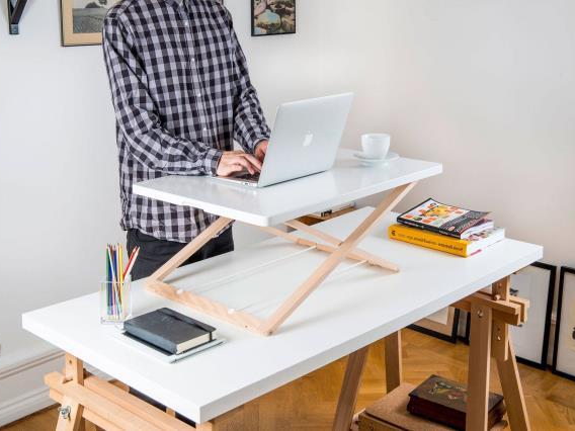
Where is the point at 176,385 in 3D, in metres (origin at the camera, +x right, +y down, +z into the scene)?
(-0.23, 0.35, 1.65)

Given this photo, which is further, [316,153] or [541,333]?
[541,333]

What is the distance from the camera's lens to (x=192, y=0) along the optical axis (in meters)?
2.58

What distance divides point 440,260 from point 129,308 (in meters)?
0.98

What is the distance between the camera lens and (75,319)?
198 cm

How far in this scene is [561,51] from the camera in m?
3.42

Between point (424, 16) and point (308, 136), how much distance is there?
2.09m

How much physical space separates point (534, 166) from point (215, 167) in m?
1.98

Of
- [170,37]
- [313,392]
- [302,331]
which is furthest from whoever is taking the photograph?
[313,392]

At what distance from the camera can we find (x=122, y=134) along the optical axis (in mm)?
2428

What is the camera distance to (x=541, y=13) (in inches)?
136

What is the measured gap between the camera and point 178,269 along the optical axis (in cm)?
231

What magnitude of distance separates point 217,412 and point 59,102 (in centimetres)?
186

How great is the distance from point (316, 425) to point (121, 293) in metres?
1.49

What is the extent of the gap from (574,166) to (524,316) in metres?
1.24

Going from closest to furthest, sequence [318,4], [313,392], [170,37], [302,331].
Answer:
[302,331]
[170,37]
[313,392]
[318,4]

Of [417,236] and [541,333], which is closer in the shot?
[417,236]

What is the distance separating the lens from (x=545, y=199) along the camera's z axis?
11.8 feet

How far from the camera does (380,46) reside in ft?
13.3

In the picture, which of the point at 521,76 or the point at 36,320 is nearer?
the point at 36,320

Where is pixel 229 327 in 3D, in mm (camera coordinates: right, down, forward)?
(-142, 273, 1957)

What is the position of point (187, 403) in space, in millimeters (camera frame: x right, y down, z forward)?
(-198, 373, 1588)

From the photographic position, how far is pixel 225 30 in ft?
8.67
